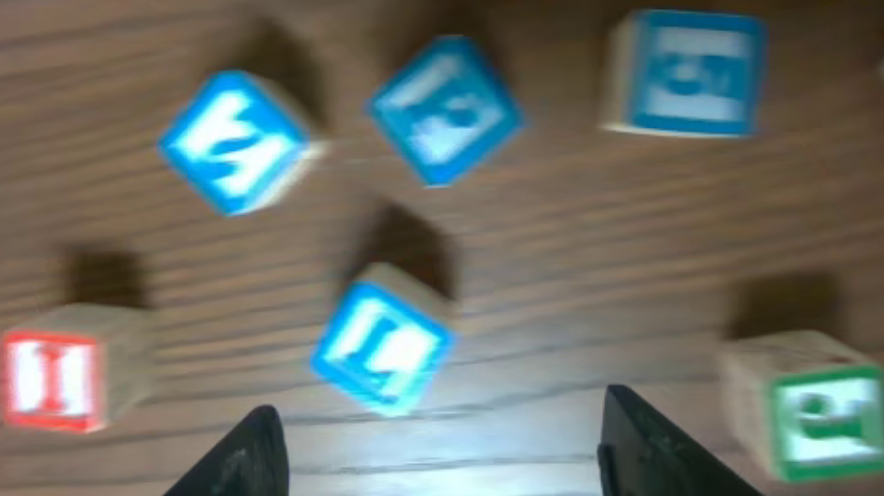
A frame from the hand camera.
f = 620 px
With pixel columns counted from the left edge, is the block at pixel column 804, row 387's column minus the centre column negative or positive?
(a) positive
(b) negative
(a)
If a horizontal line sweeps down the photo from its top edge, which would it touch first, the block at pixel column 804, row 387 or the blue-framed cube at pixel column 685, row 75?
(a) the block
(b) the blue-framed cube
(b)
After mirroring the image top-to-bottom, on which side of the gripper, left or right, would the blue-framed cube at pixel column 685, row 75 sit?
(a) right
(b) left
(a)
